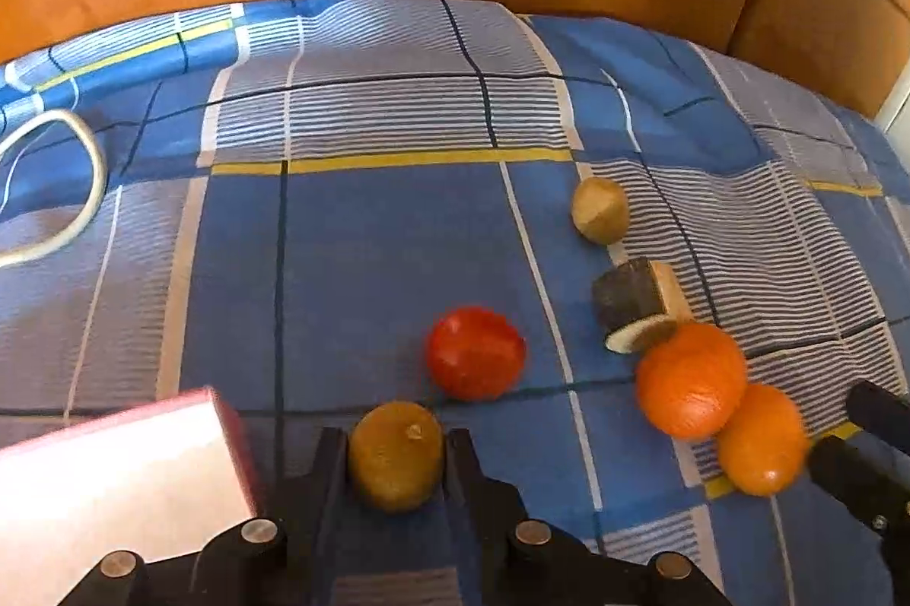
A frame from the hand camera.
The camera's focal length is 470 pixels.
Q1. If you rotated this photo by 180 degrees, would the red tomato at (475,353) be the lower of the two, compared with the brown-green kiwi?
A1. Yes

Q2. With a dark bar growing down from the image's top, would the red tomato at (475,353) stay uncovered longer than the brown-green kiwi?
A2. No

